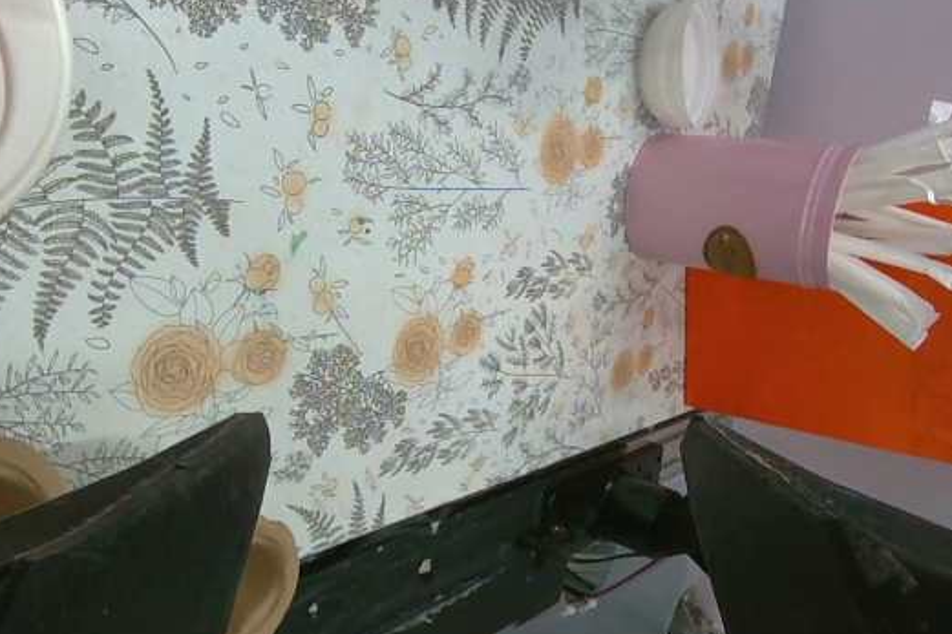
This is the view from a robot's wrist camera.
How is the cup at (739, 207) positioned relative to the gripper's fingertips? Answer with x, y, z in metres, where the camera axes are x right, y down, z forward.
0.184, -0.117, 0.359
